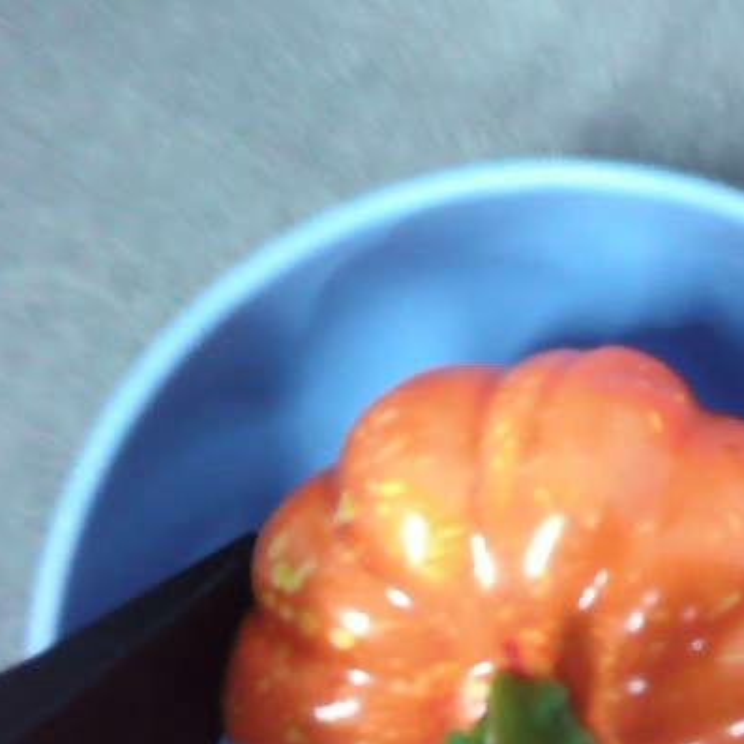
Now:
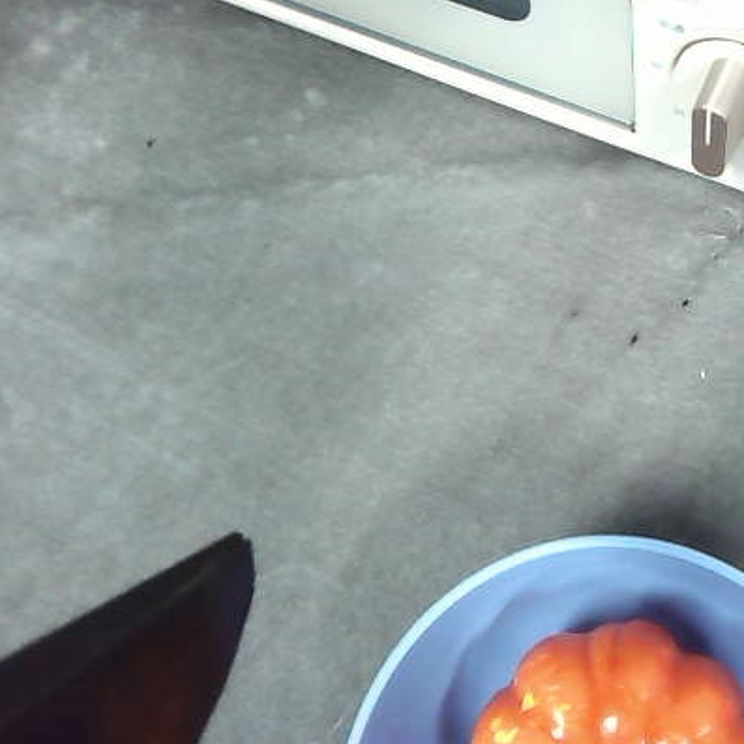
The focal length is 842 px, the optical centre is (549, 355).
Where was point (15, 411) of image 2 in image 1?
out of view
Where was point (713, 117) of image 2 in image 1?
out of view
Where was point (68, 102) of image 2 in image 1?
out of view
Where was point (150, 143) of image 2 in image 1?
out of view
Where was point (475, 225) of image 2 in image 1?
out of view
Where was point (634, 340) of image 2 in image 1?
out of view
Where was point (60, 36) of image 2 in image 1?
out of view
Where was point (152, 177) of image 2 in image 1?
out of view
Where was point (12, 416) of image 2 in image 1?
out of view
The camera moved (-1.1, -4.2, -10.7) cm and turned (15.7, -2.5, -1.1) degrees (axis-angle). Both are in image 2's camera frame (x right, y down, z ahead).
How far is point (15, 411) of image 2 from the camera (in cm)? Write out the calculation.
In image 1: out of view, so can't triangulate
Depth by eye ≈ 30.9 cm
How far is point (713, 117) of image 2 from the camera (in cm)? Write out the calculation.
In image 1: out of view, so can't triangulate
Depth by eye ≈ 22.1 cm
